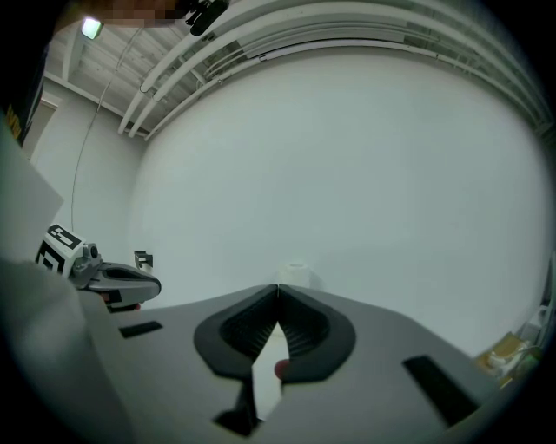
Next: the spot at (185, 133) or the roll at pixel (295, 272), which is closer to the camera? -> The roll at pixel (295, 272).
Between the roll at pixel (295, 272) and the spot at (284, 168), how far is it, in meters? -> Approximately 0.349 m.
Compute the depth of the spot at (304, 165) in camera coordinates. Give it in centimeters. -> That's 42.0 cm.
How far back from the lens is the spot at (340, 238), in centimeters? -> Estimated at 35.3 cm.
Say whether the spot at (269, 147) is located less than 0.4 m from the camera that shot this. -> no
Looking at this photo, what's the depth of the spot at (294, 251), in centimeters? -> I'd say 39.4 cm.
